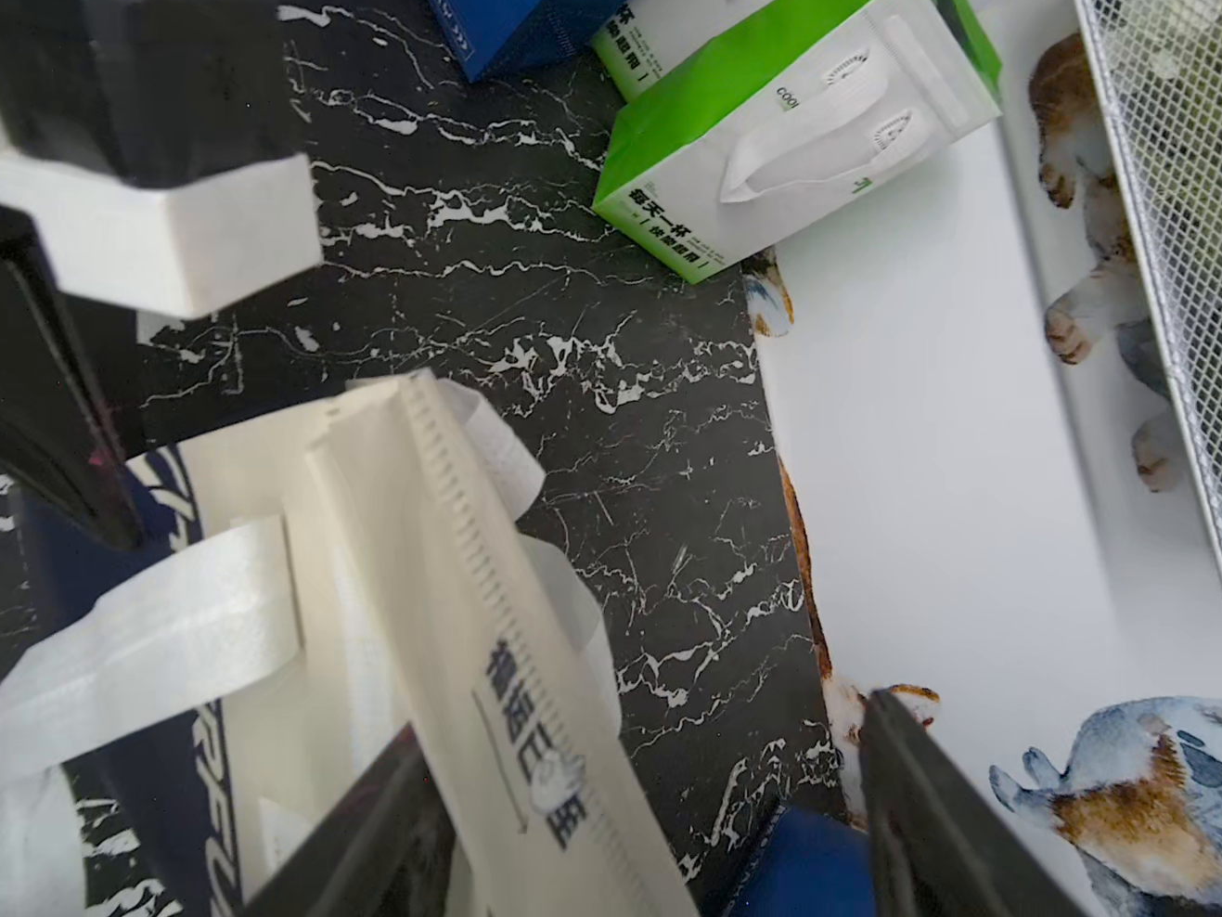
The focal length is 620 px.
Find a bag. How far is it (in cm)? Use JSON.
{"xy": [848, 80], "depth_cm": 35.2}
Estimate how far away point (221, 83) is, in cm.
9.4
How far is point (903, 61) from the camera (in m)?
0.352
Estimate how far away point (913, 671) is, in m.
0.560
